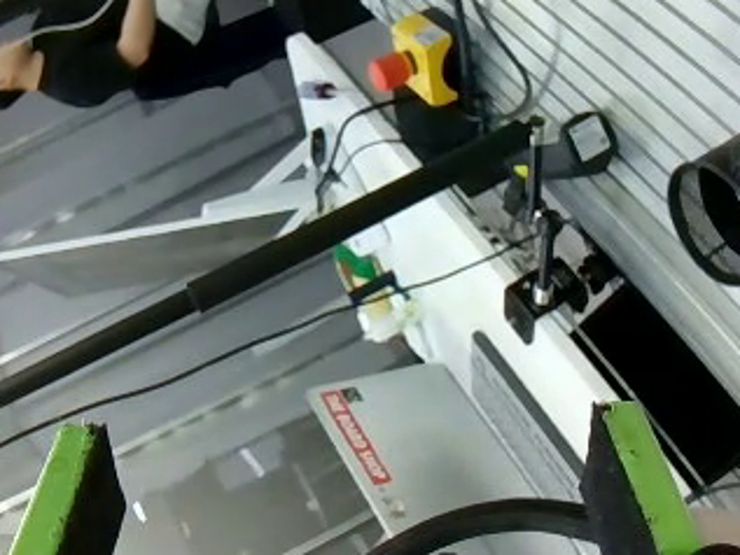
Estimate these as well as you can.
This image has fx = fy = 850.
Give me the range from the camera to pixel (155, 164). Measure in meters.
Answer: roughly 3.51 metres
Which is nearest the camera out of pixel (461, 332) and pixel (234, 399)?
Answer: pixel (461, 332)
Please compare pixel (292, 516) and pixel (664, 535) and say which is nearer to the camera.
Answer: pixel (664, 535)
How far is it from pixel (461, 332) over to pixel (664, 535), in meters?
Answer: roughly 0.90 metres
Guess how far pixel (3, 148) is from the lens. Measure in meters.
Answer: roughly 3.53 metres
What's the depth to pixel (657, 553), in meters?
Answer: roughly 0.10 metres
Distance, pixel (657, 553) to pixel (292, 516), in meters?
Answer: roughly 2.66 metres
Please estimate how far pixel (155, 164) lies from pixel (234, 399). Measure in meters.
Answer: roughly 1.19 metres
